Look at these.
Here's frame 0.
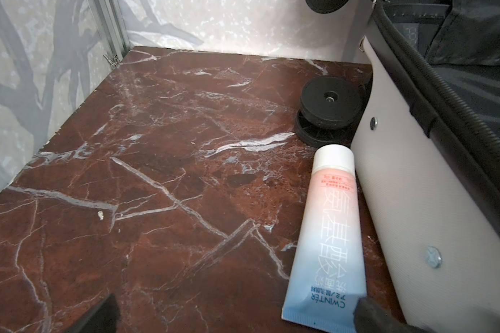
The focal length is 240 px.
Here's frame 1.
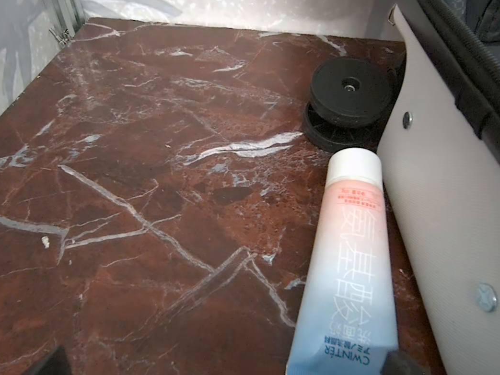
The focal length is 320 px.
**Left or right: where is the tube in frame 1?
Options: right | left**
right

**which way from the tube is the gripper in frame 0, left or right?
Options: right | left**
left

